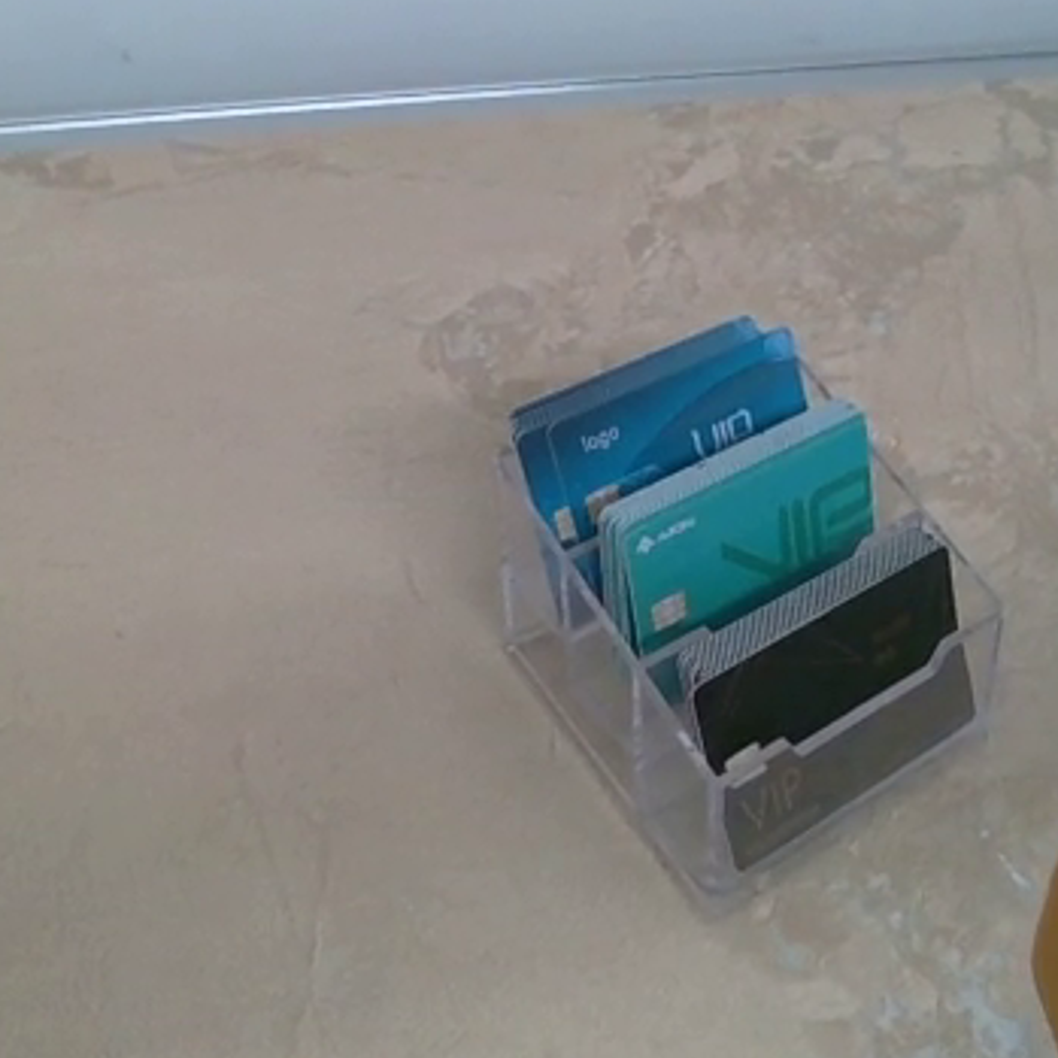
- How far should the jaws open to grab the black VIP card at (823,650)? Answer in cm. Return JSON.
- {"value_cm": 3.4}
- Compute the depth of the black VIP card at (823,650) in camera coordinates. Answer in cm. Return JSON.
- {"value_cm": 30.0}
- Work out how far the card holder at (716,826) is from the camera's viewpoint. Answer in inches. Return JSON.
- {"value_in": 11.2}
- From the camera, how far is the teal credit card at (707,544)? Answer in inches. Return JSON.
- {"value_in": 12.2}
